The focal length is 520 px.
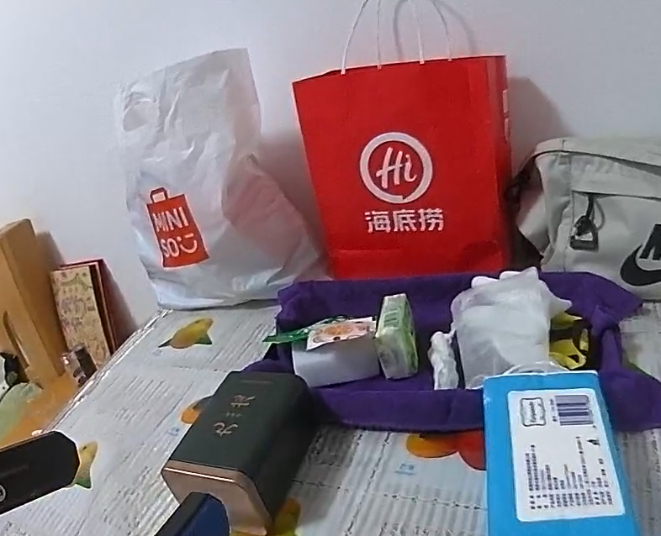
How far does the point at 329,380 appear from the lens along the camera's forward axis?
19.04 inches

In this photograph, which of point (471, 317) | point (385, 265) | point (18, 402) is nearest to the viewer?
point (471, 317)

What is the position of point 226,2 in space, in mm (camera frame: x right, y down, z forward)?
(-173, -398, 696)

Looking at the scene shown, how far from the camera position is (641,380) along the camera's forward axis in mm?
358

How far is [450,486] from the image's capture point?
0.355 meters

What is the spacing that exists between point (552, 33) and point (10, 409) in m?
1.253

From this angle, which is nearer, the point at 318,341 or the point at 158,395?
the point at 318,341

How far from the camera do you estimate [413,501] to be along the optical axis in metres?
0.350

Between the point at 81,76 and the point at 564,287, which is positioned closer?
the point at 564,287

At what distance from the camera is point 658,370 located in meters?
0.409

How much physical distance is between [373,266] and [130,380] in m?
0.337

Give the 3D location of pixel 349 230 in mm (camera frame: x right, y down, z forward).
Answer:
(23, -47, 653)

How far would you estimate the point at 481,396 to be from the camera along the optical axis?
1.276 feet

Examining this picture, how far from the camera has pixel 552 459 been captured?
0.283m

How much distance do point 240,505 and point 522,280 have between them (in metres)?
0.300

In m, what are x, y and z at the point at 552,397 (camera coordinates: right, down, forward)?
(0.155, 0.090, 0.330)

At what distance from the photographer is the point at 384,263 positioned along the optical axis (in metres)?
0.650

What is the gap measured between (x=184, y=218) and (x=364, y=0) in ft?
1.194

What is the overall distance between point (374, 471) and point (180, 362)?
0.312 metres

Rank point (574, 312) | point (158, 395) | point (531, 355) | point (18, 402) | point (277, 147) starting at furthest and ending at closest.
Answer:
1. point (18, 402)
2. point (277, 147)
3. point (158, 395)
4. point (574, 312)
5. point (531, 355)

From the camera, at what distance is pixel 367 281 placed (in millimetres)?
609

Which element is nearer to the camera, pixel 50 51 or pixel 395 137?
pixel 395 137

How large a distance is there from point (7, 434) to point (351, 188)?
2.892 feet
